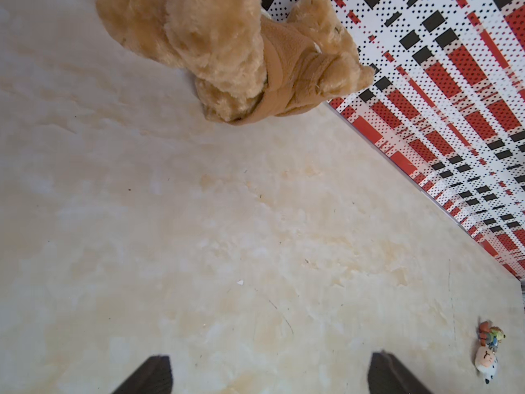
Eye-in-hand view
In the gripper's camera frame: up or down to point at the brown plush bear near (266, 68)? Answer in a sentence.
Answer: It's up.
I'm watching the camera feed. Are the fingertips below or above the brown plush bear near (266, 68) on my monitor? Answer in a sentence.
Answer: In the picture, the fingertips are below the brown plush bear near (266, 68).
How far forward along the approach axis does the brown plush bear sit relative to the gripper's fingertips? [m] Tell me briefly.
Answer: Approximately 0.231 m.
